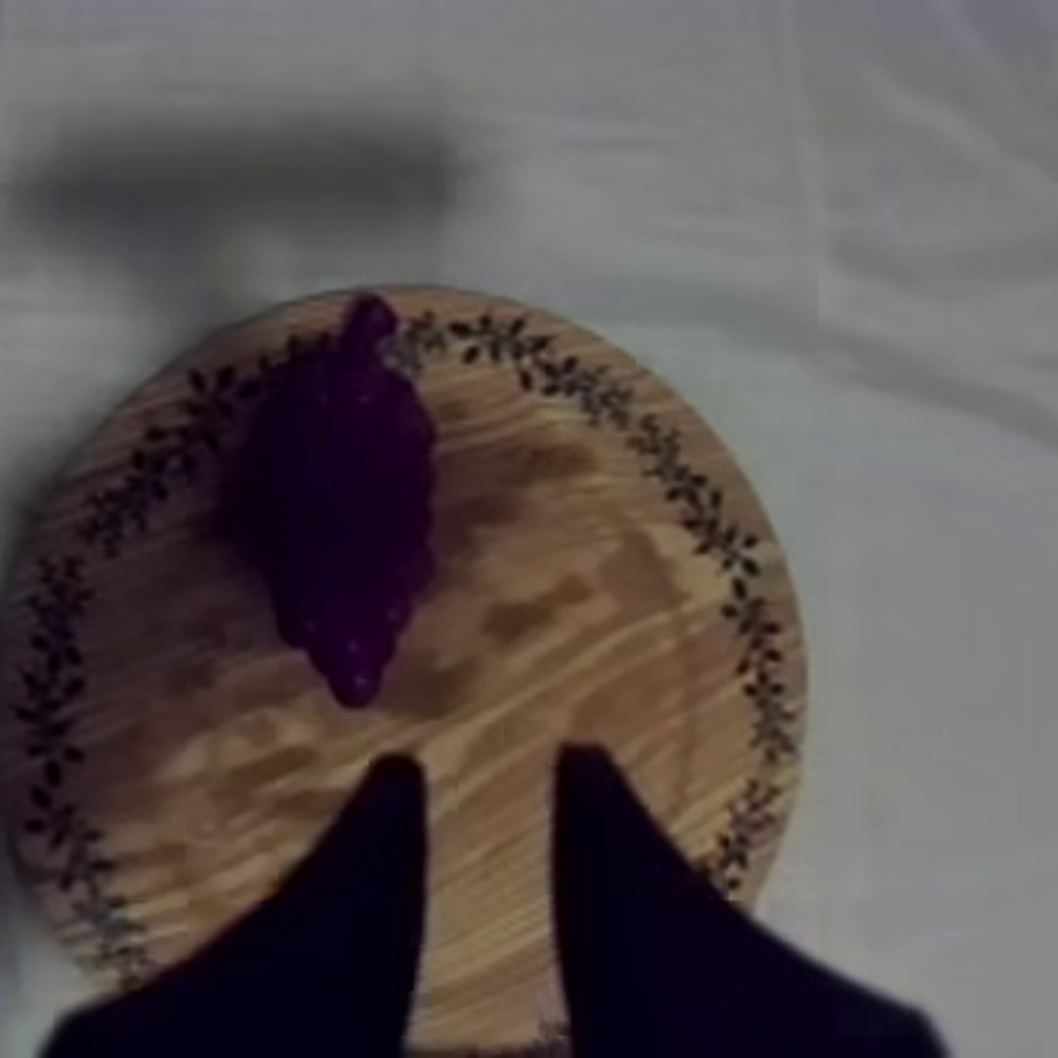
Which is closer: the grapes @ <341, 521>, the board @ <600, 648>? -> grapes
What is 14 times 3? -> 14 times 3 is 42.
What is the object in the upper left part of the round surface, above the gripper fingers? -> It looks like a dark purple bunch of grapes.
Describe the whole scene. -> A dark purple bunch of grapes, probably a toy, lies on a round wooden board decorated with a ring of dark leaves. The board sits on a wrinkled white or grey cloth, with a blurry shadow near the top left. Two dark gripper fingers reach in from the bottom of the view.
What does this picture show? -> It shows a robot gripper over a round wooden board with a purple bunch of grapes on it, set on a pale cloth.
